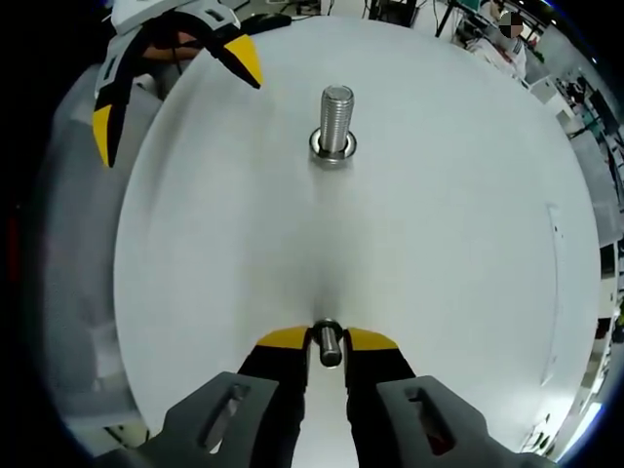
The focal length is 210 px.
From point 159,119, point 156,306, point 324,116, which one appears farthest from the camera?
point 159,119

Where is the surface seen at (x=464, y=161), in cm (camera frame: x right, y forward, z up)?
(15.0, 16.4, 8.0)

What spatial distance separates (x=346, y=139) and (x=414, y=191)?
6.9 centimetres

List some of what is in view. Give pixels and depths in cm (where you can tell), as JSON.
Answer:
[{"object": "small metal bolt", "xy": [331, 345]}, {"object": "large steel bolt", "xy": [333, 122], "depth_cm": 11.2}]

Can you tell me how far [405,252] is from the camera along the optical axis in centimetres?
14.5

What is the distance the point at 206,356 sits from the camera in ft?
0.41

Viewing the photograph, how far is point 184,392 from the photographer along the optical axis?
0.384 feet

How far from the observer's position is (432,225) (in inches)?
5.86

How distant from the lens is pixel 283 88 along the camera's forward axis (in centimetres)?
17.8

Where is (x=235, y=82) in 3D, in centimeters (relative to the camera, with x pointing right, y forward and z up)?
(-10.1, 18.3, 19.1)

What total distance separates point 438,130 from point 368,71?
4.47 inches

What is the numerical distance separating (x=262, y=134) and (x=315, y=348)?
0.18 metres

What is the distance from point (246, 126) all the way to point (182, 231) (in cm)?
11.2

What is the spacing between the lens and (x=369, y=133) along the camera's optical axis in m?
0.17

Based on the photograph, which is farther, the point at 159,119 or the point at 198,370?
the point at 159,119

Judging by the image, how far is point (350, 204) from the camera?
151mm

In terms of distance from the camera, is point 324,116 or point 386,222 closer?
point 324,116

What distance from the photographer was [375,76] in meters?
0.19
